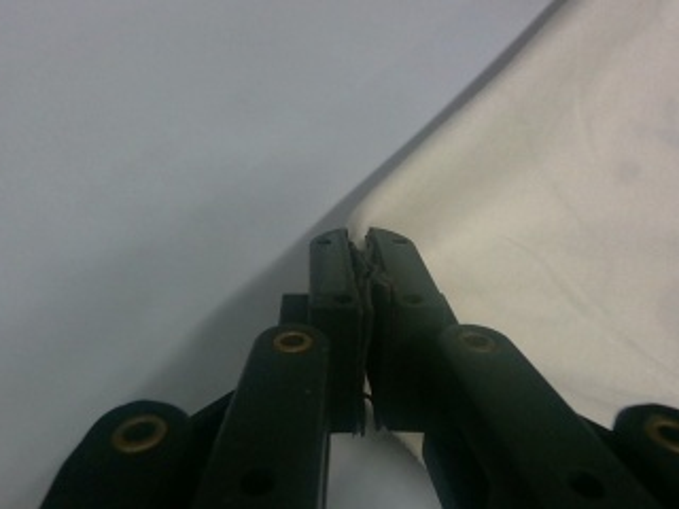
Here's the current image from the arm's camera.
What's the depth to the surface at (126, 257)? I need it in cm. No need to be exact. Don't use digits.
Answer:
twelve centimetres
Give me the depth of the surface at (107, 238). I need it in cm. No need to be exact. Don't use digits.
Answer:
thirteen centimetres
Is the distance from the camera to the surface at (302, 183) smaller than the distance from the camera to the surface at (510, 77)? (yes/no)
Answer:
yes
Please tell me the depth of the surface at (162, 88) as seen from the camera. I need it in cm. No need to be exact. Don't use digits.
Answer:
fifteen centimetres
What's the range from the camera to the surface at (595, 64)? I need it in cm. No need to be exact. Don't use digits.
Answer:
eighteen centimetres
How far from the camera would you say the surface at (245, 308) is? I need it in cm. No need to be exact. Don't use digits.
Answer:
twelve centimetres
